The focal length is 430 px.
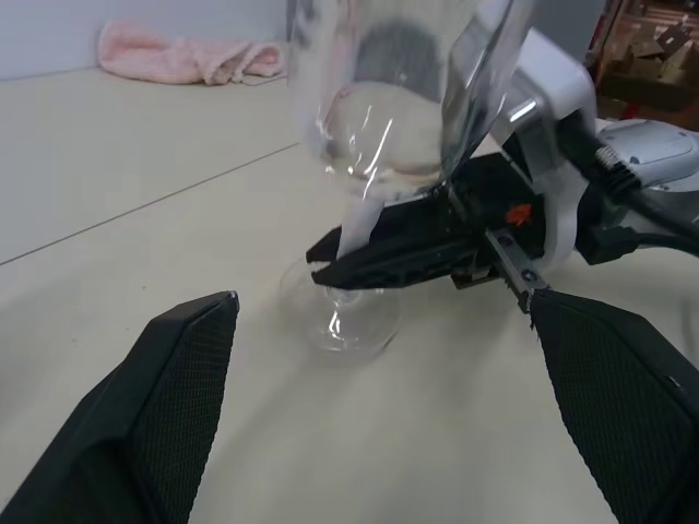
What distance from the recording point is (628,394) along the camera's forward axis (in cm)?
6.8

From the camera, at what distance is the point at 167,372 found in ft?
0.22

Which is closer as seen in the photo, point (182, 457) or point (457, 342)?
point (182, 457)

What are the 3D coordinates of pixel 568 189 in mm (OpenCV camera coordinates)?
(94, -32, 186)

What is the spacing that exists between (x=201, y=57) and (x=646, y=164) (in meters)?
0.61

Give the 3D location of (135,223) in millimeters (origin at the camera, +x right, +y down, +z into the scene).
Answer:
(-158, -30, 316)

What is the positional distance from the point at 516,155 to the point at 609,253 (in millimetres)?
91

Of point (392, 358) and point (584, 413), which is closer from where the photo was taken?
point (584, 413)

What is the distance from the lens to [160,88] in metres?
0.58

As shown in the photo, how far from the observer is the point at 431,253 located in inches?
7.44

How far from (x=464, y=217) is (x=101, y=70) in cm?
67.3

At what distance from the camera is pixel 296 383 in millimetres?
215

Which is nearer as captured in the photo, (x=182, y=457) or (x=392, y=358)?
(x=182, y=457)

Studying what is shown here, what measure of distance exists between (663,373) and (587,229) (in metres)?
0.19

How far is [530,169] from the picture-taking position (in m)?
0.18

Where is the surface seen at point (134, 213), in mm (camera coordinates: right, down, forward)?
(-164, -39, 326)

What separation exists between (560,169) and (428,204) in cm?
5.9

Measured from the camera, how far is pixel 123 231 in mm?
306

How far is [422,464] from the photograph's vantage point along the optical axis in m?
0.19

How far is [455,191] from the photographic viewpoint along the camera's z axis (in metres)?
0.20

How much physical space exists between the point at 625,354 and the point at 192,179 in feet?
1.22

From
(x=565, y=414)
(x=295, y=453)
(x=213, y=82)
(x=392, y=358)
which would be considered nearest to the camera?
(x=565, y=414)

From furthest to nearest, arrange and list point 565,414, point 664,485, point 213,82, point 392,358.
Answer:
point 213,82
point 392,358
point 565,414
point 664,485
